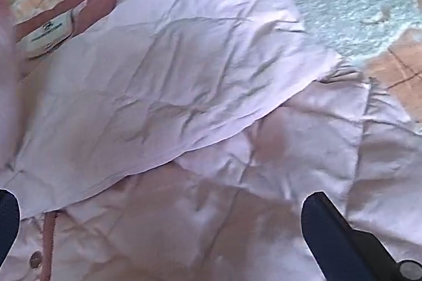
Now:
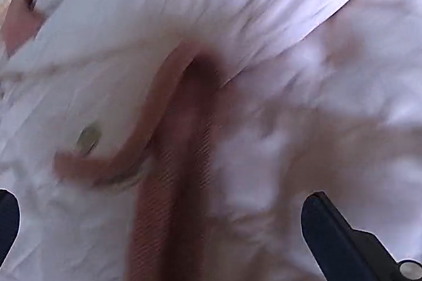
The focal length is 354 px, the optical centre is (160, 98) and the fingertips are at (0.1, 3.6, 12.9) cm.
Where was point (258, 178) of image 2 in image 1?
[187, 241]
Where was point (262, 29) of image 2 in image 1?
[204, 122]
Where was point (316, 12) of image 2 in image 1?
[251, 113]
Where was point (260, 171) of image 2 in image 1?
[189, 236]
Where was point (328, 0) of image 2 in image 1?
[262, 104]
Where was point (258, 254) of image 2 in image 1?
out of view
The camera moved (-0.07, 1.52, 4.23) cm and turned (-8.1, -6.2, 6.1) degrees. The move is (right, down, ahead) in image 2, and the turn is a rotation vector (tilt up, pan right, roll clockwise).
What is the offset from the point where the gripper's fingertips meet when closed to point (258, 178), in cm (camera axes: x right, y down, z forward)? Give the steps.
Match in image 1: (187, 241)
Lens distortion: significant, but it mostly cancels in the depth
Without the rotation = (187, 241) rotated by (8.1, 6.2, -6.1) degrees = (236, 182)
Disparity in x = 236 - 258 = -22 px
Pixels from centre = 236 - 160 = 76 px
Depth = (focal length * move right - pixels from centre * move ahead) / disparity = (354 * (-0.07) - 76 * 4.23) / (-22) = (-24.78 - 321.48) / (-22) = -346.26 / (-22) = 15.7 cm
Right of the camera ≈ 4.5 cm
Down from the camera ≈ 3.7 cm
Offset = (right, down, depth) - fingertips = (4.5, 3.7, 15.7) - (0.1, 3.6, 12.9) = (4.4, 0.1, 2.8) cm
Would the fingertips close on that exact spot? no
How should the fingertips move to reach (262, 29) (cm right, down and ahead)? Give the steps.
Match in image 1: (204, 122)
Lens distortion: too large to triangulate
Depth ≈ 17.2 cm
Right of the camera ≈ 5.2 cm
Down from the camera ≈ -3.5 cm
Offset = (right, down, depth) - fingertips = (5.2, -3.5, 17.2) - (0.1, 3.6, 12.9) = (5.1, -7.1, 4.3) cm
Would the fingertips close on that exact spot? no
